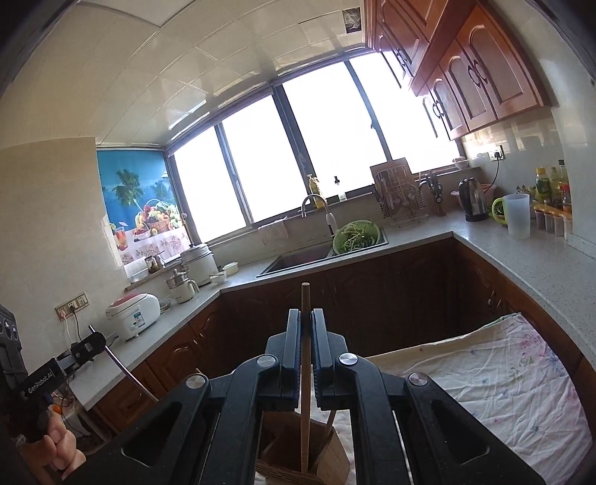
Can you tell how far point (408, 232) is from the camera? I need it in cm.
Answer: 119.1 centimeters
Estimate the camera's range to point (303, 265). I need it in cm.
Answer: 129.5 centimeters
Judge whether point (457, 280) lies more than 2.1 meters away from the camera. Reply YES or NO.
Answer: NO
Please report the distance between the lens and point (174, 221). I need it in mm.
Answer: 2013 millimeters
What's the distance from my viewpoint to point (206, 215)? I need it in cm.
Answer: 217.7 centimeters
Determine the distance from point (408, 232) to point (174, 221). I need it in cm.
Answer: 205.0 centimeters
